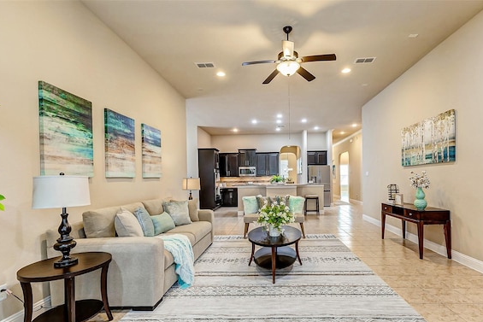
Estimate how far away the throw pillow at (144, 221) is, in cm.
288.9
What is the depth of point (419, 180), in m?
3.55
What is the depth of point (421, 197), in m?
3.42
